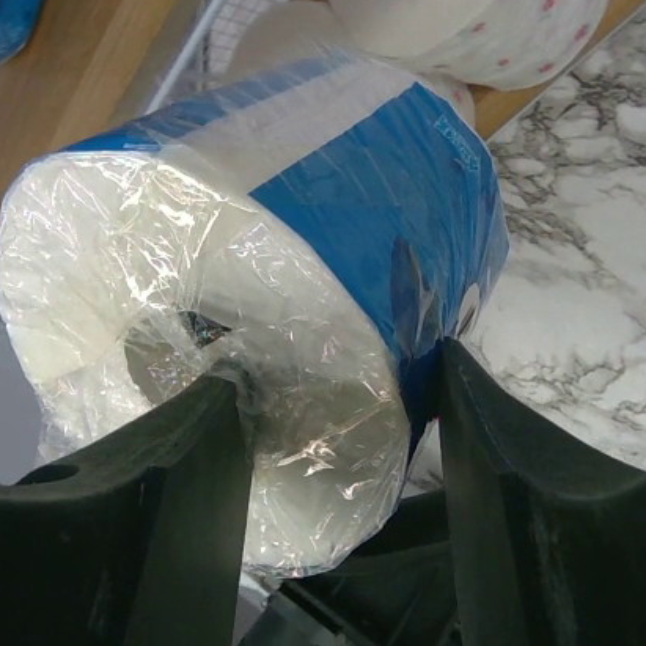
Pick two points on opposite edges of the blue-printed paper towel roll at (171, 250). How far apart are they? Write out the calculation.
True span ≈ 9.3 cm
Edge pixels: (16, 181), (430, 365)
Span in the image = √((430 - 16)² + (365 - 181)²) = 453 px
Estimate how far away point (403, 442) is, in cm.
12.2
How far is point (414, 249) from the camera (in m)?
0.13
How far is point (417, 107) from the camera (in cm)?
17.2
